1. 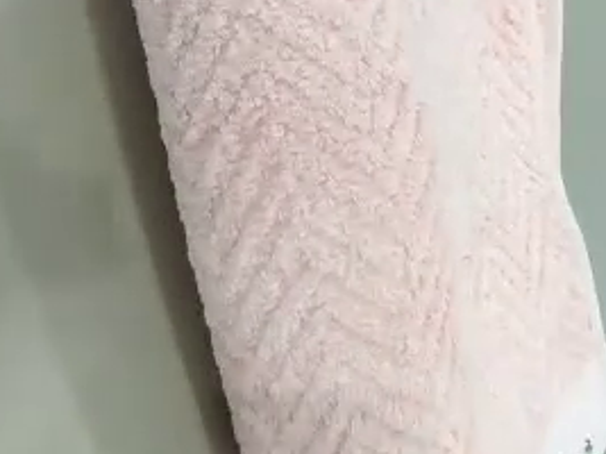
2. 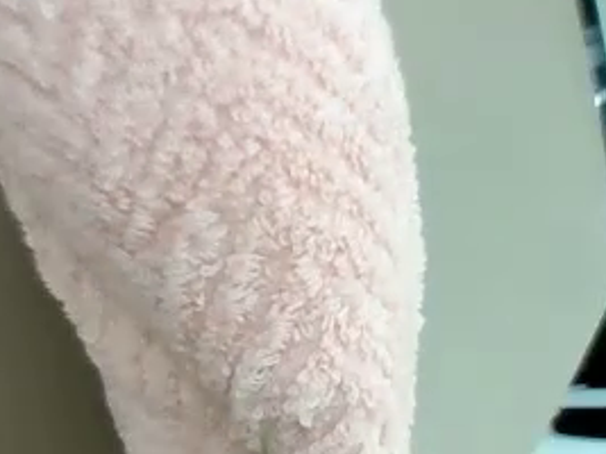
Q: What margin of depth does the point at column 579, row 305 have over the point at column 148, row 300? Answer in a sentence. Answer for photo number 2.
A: The point at column 579, row 305 is 26.1 inches farther back.
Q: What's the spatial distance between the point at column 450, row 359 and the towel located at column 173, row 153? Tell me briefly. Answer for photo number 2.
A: Just about 16.4 inches.
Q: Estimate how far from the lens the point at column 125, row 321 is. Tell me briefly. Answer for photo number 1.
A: Close to 8.7 inches.
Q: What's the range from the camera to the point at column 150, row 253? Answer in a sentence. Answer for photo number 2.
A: It's about 4.9 inches away.
